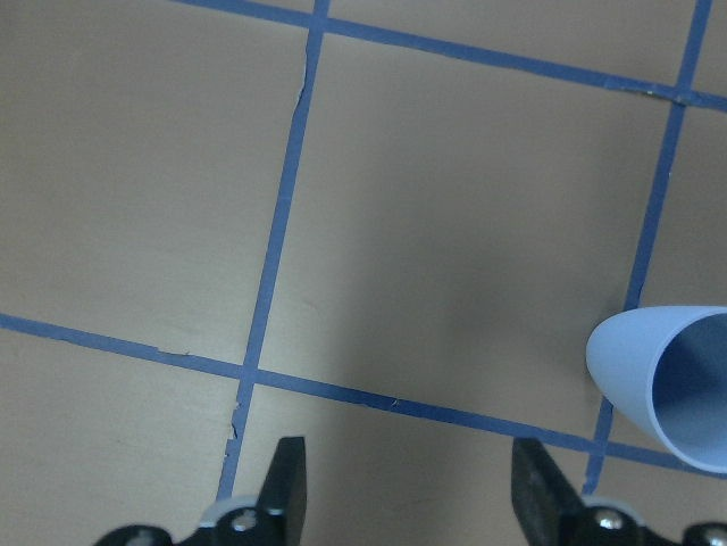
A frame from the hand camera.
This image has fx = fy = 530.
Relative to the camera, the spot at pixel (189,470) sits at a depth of 0.360 m.
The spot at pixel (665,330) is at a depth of 0.256 m.
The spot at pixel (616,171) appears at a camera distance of 0.348 m.
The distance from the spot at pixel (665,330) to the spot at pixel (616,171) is 0.134 m.
